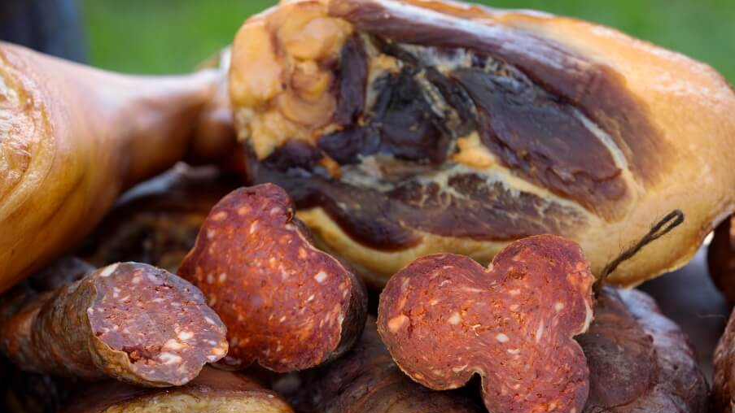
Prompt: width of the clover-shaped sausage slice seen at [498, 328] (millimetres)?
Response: 95

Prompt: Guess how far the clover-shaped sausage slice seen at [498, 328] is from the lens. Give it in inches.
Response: 23.5

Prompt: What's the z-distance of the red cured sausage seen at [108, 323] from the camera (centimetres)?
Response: 60.1

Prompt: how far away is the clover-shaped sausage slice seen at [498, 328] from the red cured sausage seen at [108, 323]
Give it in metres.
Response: 0.175

